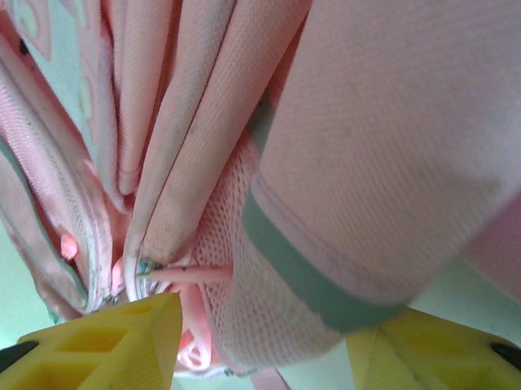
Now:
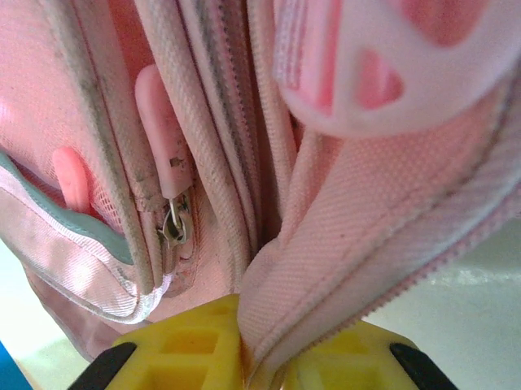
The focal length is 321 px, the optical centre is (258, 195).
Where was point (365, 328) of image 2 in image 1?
on the gripper
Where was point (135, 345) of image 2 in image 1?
on the gripper
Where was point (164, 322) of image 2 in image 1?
on the gripper
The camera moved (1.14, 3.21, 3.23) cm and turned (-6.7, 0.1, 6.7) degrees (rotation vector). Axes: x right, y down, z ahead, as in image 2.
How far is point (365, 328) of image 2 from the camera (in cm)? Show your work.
In image 1: it moves with the camera, so can't triangulate
Depth ≈ 7.0 cm
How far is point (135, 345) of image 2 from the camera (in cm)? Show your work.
In image 1: it moves with the camera, so can't triangulate
Depth ≈ 6.3 cm
